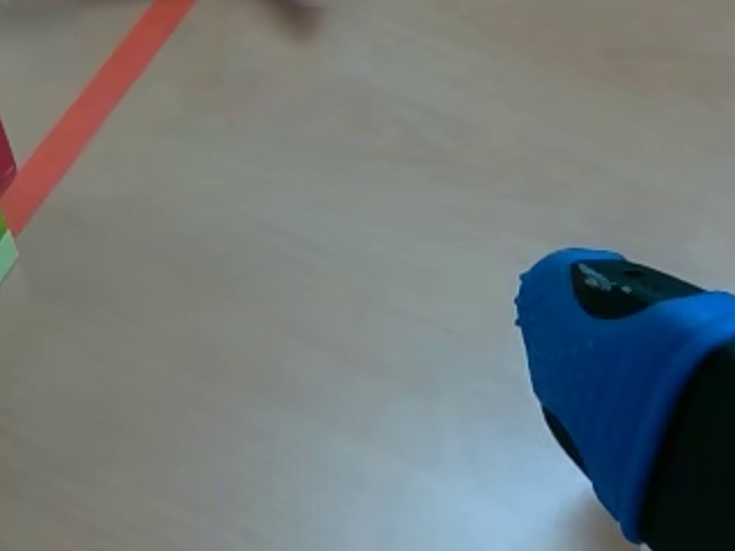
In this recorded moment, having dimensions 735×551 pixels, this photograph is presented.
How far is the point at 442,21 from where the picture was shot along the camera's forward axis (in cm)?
49.9

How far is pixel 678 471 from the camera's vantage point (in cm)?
9.5

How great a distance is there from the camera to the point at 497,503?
362mm

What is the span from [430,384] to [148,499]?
12.5cm

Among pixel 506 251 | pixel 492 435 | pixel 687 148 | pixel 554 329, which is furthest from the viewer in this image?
pixel 687 148

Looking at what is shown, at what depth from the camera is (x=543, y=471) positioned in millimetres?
372

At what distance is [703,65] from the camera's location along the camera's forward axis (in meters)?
0.51

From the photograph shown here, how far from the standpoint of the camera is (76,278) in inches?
15.07

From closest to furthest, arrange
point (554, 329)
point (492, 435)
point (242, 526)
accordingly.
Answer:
point (554, 329)
point (242, 526)
point (492, 435)

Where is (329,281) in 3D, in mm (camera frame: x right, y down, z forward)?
(-18, 2, 403)

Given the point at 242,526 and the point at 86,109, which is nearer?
the point at 242,526

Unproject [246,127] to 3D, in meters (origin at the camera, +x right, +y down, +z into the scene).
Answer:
(-0.060, -0.073, 0.441)

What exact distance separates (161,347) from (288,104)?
0.15m

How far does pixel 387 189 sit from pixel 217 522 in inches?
6.99

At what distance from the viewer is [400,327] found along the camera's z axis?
39.7 centimetres

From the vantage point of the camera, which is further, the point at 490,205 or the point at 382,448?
the point at 490,205

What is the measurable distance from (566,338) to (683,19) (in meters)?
0.47

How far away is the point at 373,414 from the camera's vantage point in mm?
374

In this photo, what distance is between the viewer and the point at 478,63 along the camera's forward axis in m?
0.49

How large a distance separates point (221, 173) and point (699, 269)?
22.5 cm

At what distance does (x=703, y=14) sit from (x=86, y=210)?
359 mm

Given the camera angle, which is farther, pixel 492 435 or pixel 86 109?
pixel 86 109

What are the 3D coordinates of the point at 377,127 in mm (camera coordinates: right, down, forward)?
(4, -74, 453)
